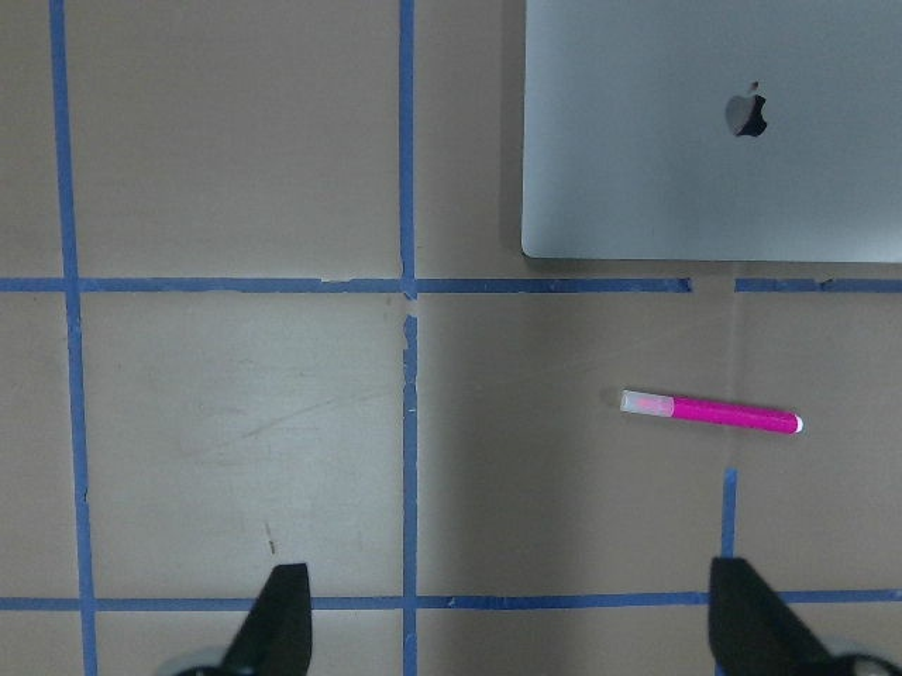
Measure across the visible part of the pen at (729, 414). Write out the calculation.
True span ≈ 13.6 cm
Opposite edges: (619, 399), (803, 424)
Apparent span = √((803 - 619)² + (424 - 399)²) = 186 px
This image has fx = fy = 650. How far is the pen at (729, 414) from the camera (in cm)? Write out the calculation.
Depth = focal length · true span / apparent span = 650 · 13.6 / 186 = 47.5 cm
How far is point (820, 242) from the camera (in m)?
0.467
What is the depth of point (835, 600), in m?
0.505
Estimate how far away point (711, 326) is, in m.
0.480
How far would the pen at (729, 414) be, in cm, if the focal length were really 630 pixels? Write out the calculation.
Depth = focal length · true span / apparent span = 630 · 13.6 / 186 = 46.1 cm
